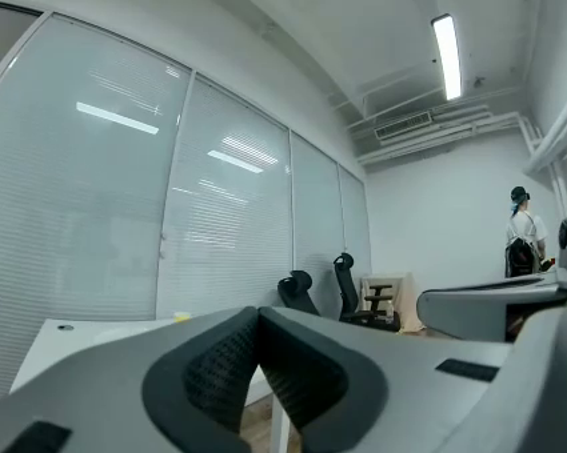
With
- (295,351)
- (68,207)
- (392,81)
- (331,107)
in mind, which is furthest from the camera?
(331,107)

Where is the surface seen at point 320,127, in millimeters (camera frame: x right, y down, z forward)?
(506, -1267, 2394)

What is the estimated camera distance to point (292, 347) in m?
0.082

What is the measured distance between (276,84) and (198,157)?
1.364 metres

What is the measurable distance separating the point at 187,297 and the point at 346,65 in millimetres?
2986

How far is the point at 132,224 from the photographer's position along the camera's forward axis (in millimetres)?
782

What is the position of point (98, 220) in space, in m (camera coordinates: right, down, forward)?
(-0.799, -0.006, 0.658)

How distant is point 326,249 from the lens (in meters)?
2.082

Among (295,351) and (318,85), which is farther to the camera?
(318,85)

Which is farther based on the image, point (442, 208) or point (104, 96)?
point (442, 208)

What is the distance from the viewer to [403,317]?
2359 millimetres

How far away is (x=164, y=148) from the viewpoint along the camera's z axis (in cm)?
91.8

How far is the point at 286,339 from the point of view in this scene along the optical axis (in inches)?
3.40

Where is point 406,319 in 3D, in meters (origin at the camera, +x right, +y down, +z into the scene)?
(1.620, 1.231, 2.397)

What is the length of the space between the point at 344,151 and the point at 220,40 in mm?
2265

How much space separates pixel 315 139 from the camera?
2.218 metres

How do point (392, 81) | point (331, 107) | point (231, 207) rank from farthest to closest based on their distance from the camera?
point (331, 107) > point (392, 81) > point (231, 207)

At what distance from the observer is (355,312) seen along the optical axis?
1.636 metres

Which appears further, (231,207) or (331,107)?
(331,107)

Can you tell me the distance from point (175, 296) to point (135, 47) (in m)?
1.513

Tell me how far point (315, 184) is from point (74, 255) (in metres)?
2.006

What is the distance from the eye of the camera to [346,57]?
196.4 centimetres

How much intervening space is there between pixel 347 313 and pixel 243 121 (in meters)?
1.796
